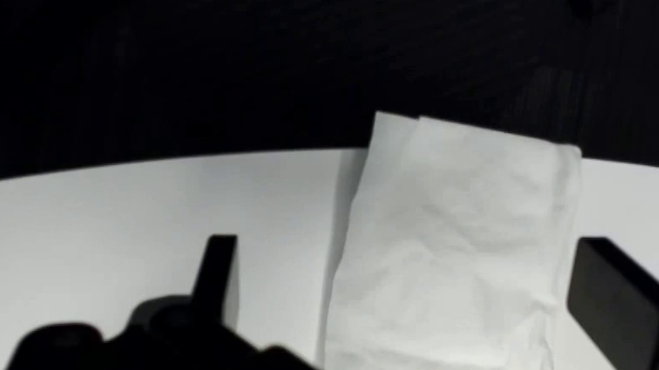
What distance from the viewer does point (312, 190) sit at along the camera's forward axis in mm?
266

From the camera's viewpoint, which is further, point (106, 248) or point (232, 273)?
point (106, 248)

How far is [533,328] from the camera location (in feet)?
0.97

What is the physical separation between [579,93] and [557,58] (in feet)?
0.24

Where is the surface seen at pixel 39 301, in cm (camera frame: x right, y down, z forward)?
(-11.6, 4.7, 24.2)

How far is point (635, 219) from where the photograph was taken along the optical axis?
11.96 inches

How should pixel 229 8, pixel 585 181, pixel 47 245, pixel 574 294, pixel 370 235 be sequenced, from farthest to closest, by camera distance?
pixel 229 8 → pixel 585 181 → pixel 370 235 → pixel 47 245 → pixel 574 294

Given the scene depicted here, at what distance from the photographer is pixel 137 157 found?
960 mm

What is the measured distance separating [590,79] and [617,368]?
3.530 feet

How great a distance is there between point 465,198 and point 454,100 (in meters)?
0.81

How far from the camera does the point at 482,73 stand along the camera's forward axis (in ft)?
3.53

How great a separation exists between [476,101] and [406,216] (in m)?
0.84

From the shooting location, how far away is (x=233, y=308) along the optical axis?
0.14m

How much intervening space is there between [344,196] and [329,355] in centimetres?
7.0

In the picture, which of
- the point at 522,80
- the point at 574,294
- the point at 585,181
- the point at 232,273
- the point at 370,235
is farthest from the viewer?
the point at 522,80

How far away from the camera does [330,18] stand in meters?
1.01

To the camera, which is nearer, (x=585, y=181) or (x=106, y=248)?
(x=106, y=248)

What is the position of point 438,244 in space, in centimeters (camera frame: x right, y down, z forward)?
(4.8, 2.7, 28.2)

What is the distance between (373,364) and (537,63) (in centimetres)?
93.0

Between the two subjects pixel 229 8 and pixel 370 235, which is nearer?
pixel 370 235

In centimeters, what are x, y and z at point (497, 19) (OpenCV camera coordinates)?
(28.2, -27.9, 107.6)

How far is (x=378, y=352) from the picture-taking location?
279 mm

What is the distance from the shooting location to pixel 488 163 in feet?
0.93
